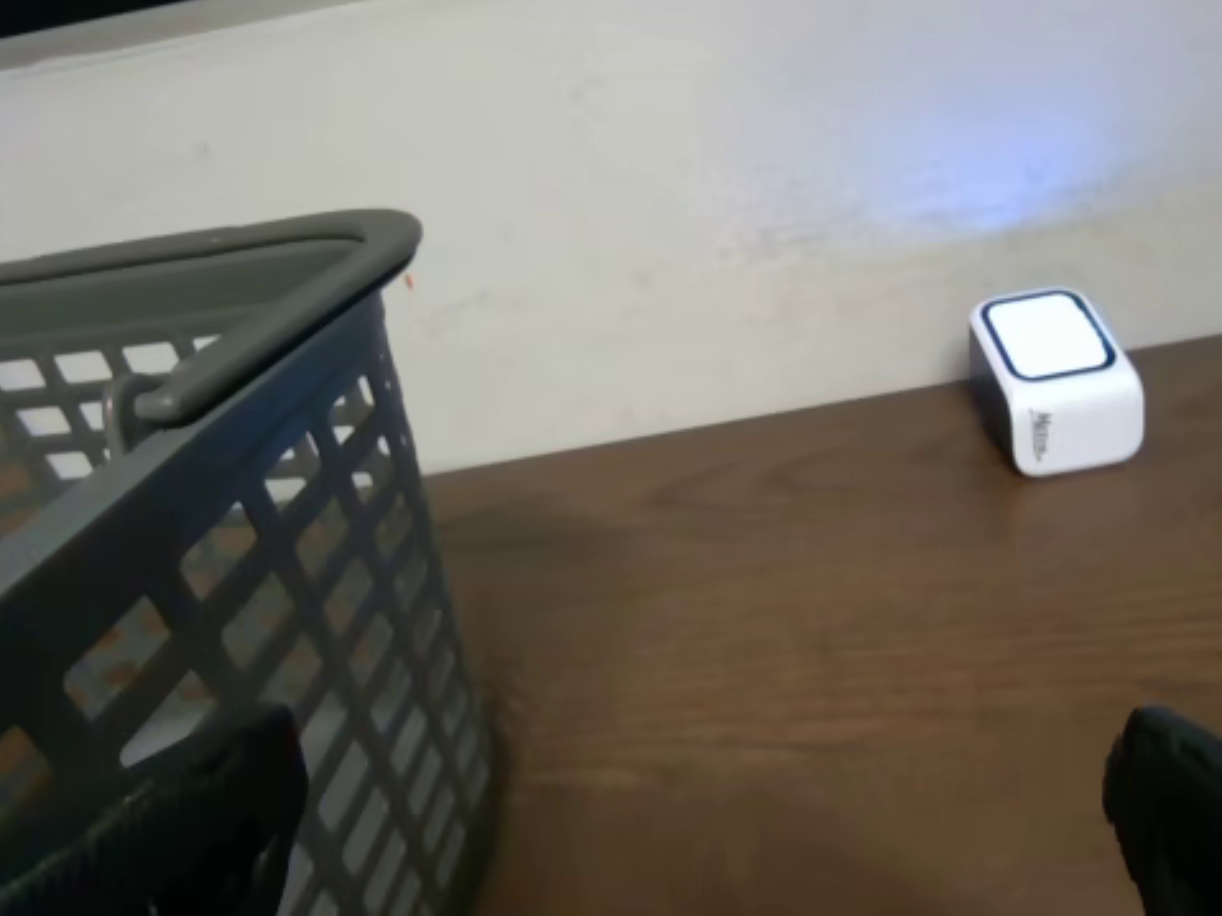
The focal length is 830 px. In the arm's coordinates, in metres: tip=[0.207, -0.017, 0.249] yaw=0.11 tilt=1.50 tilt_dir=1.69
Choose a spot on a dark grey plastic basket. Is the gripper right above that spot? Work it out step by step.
Dark grey plastic basket: at (159, 557)
Where the gripper would land: below the picture
Gap right in the picture: about -0.121 m
Gap up in the picture: about 0.079 m
Picture right, in the arm's axes = (cos(yaw), sin(yaw)) = (cos(0.11), sin(0.11)) = (0.994, 0.110)
Picture up, in the arm's axes = (-sin(yaw), cos(yaw)) = (-0.110, 0.994)
Move = gap right * picture right + gap up * picture up = -0.121 * (0.994, 0.110) + 0.079 * (-0.110, 0.994) = (-0.129, 0.065) m
Target = tip + move = (0.207, -0.017) + (-0.129, 0.065) = (0.078, 0.048) m
Distance to move = sqrt((-0.129)^2 + 0.065^2) = 0.144 m
Lined up (within 0.02 m)? 0.144 >= 0.02, so no
